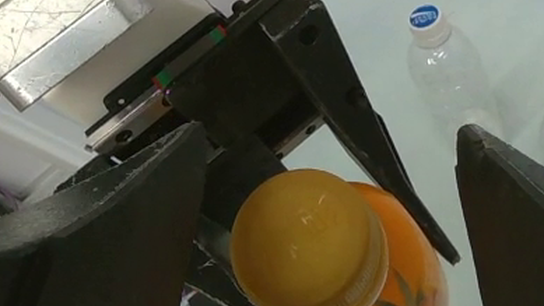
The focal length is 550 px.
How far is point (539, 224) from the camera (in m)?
0.089
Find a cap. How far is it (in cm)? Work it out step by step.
Pixel: (309, 255)
Opposite edges: (231, 248), (386, 248)
Size in pixels = 386 - 231 = 155 px
Real size: about 4.1 cm
Depth = focal length * real size / size in pixels = 550 * 4.1 / 155 = 14.5 cm
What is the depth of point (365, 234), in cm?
14.0
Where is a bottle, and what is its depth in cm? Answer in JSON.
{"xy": [341, 271], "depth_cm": 13.5}
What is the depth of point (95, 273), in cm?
8.2
